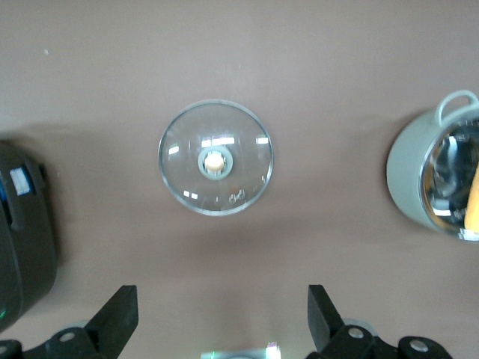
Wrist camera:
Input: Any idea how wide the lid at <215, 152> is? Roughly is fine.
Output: 238 mm
